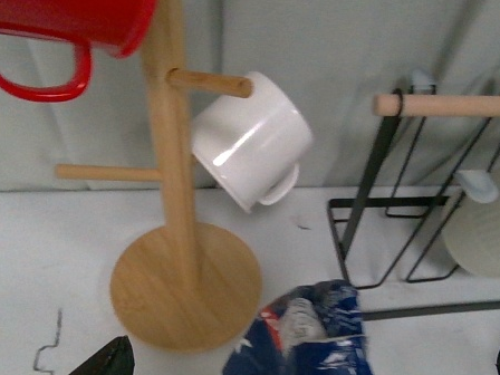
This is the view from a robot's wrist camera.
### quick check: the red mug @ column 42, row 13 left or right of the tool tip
Left.

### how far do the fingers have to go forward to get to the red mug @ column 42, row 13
8.9 cm.

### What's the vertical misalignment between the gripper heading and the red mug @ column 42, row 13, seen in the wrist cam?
Up: 6.3 cm.

